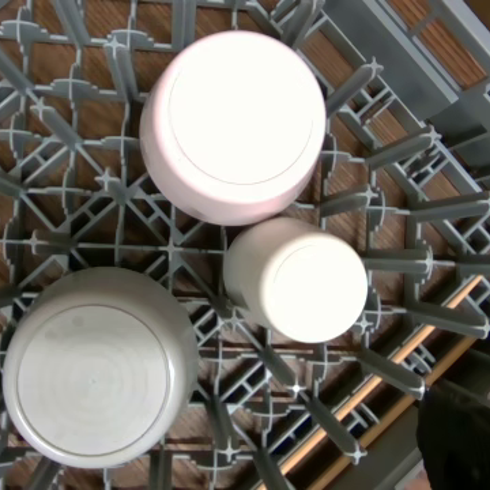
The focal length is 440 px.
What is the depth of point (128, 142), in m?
0.309
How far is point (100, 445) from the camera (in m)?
0.234
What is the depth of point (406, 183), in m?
0.336
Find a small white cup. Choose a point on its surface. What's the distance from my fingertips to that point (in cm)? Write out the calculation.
Where the fingertips would meet: at (205, 402), depth ~ 9.5 cm
Small white cup: at (294, 271), depth ~ 22.3 cm
Ahead = object depth - fingertip depth = 22.3 - 9.5 = 12.8 cm
Right of the fingertips ~ 4.4 cm
Down from the fingertips ~ -2.1 cm
Total distance = sqrt(ahead**2 + right**2 + down**2) = sqrt(12.8**2 + 4.4**2 + (-2.1)**2) = 13.7 cm
